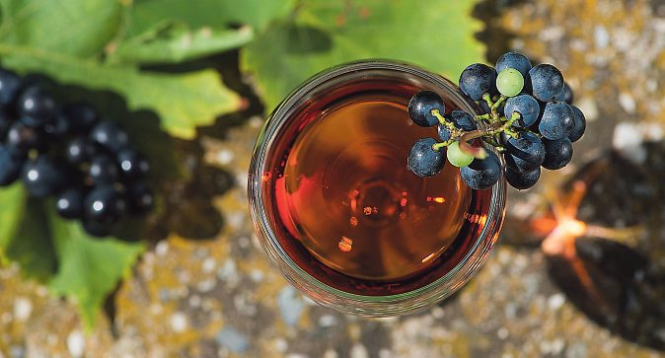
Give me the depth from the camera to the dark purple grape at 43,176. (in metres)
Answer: 0.363
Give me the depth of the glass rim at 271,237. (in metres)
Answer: 0.322
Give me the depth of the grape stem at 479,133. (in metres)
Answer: 0.270
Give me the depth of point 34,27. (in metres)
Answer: 0.372
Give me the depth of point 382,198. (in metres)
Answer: 0.333
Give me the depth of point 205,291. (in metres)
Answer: 0.397
